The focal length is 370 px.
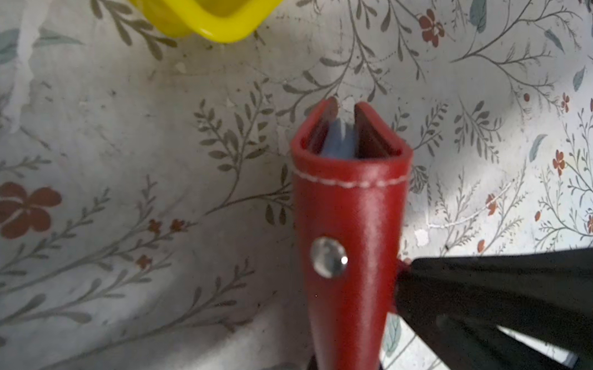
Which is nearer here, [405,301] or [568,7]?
[405,301]

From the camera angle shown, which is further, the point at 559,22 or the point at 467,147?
the point at 559,22

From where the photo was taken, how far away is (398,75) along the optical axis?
0.564 ft

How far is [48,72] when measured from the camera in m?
0.105

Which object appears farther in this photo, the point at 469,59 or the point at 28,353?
the point at 469,59

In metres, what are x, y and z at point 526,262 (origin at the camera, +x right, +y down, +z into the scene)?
(0.055, 0.017, 0.083)

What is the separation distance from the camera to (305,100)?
0.479 ft

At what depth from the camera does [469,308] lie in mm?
84

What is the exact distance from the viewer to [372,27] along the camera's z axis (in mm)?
162

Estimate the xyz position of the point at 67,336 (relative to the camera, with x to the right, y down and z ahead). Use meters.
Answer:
(-0.060, 0.037, 0.110)

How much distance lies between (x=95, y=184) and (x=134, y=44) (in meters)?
0.040

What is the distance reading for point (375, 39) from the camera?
0.163 metres

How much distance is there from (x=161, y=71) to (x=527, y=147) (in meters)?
0.231

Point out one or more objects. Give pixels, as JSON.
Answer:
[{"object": "card holder", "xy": [349, 232]}]

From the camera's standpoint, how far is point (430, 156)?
184 millimetres

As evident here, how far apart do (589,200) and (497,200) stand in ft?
0.481

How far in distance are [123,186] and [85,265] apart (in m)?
0.022

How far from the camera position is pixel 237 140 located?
132 millimetres
